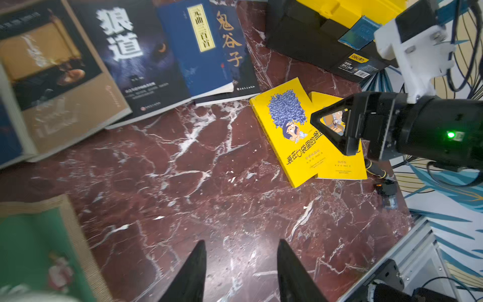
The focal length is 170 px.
<question>Relative to the dark book located at column 121, row 24, does the gripper go away from or toward it when sliding slightly left in the camera's view?</question>
<answer>toward</answer>
<question>If the image were flipped left-to-right, on which side of the dark book located at column 121, row 24 would the bright yellow book located at column 282, row 107 be, left or right?</question>
<answer>left</answer>
<question>To get farther from the bright yellow book located at column 282, row 107, which way should the gripper slide sideways in the camera's view, left or right?</question>
<answer>left</answer>
